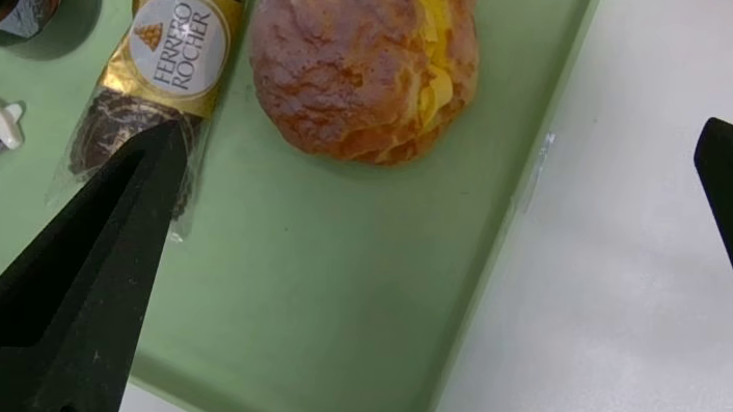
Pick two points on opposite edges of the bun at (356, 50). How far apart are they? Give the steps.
Physical size ≈ 7.3 cm
Endpoints: (247, 50), (478, 50)
Size in pixels = 478 − 247 = 231 px
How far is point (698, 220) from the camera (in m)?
0.232
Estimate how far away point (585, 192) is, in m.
0.238
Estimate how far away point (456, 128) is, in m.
0.244
